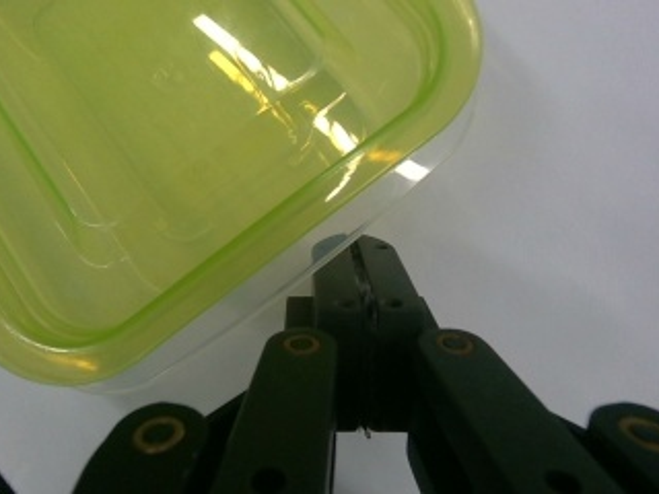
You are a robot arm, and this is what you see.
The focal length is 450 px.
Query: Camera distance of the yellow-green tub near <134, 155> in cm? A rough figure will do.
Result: 13 centimeters from the camera.
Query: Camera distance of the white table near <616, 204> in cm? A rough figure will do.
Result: 13 centimeters from the camera.
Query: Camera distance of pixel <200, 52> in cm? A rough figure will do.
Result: 14 centimeters from the camera.
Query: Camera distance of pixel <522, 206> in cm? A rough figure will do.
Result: 13 centimeters from the camera.
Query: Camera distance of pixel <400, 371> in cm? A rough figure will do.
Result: 8 centimeters from the camera.
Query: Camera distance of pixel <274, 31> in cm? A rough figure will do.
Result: 14 centimeters from the camera.
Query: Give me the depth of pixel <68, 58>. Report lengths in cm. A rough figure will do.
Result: Roughly 13 centimeters.
